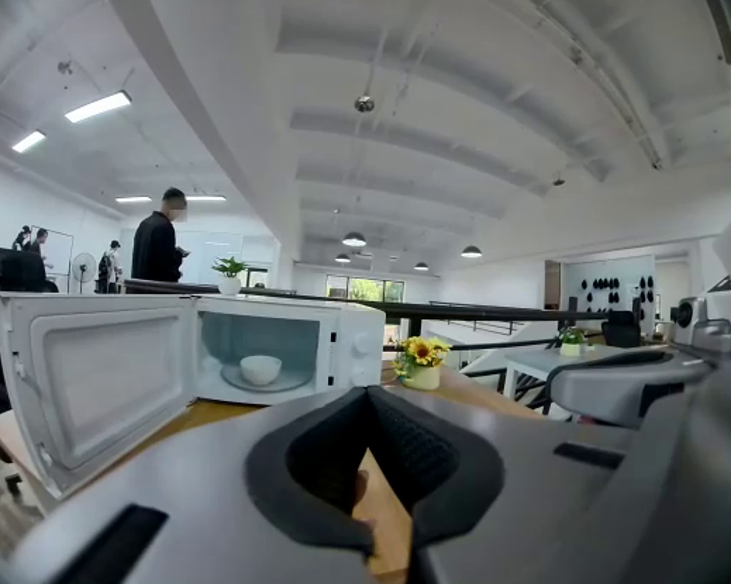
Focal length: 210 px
Which one is more in the foreground, the round turntable plate at pixel 234,379 or the spot at pixel 473,317? Answer: The round turntable plate at pixel 234,379.
If I'm looking through this camera, how far away is the spot at pixel 485,404? Answer: 54 cm.
i need the depth for the spot at pixel 455,204 Answer: 469 cm.
From where the camera stands, is the spot at pixel 357,187 or the spot at pixel 283,152 closer? Answer: The spot at pixel 283,152.
Are the camera and the spot at pixel 503,192 separated by more than 280 cm? Answer: Yes.
Depth to the spot at pixel 523,149, please. Answer: 281 cm.
Kindly provide the distance between the spot at pixel 523,149 and the round turntable plate at pixel 234,379. Answer: 477 cm.
